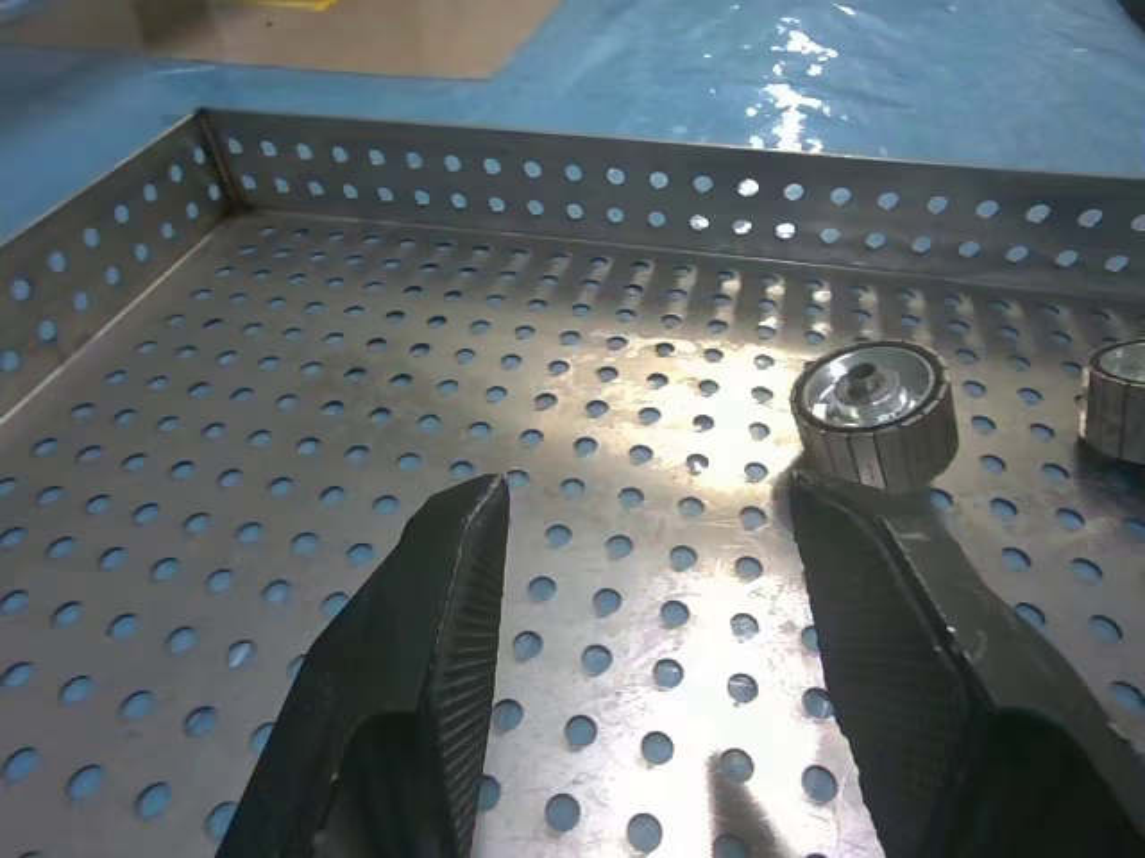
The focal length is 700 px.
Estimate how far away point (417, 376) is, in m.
0.209
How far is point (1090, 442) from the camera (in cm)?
17.4
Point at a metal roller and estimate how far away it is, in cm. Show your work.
Pixel: (872, 403)
Opposite edges: (800, 428), (952, 407)
Span in pixels = √((952 - 800)² + (428 - 407)²) = 153 px
Actual span ≈ 3.3 cm
Depth = focal length × actual span / span in pixels = 700 × 3.3 / 153 = 15.1 cm
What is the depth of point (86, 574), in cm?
16.2
